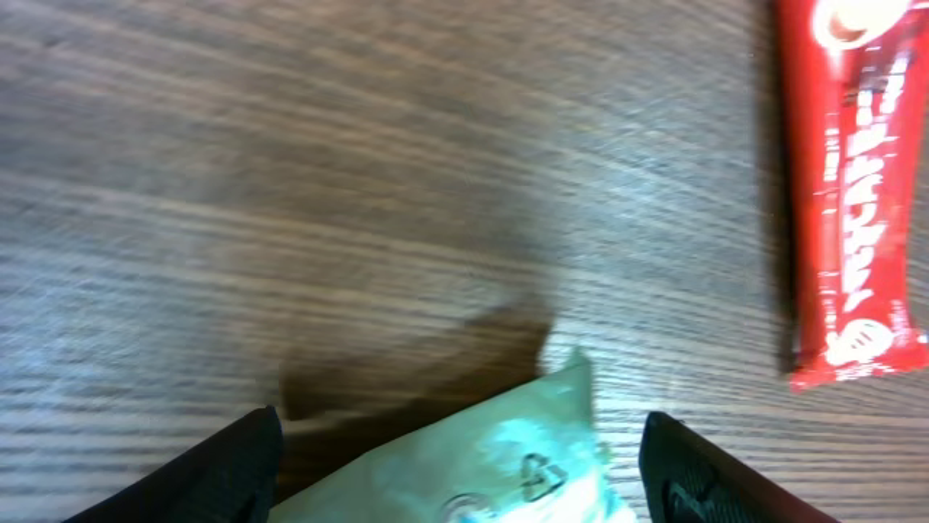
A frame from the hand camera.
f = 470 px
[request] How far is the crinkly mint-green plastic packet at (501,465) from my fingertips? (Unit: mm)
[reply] Close to 11 mm.
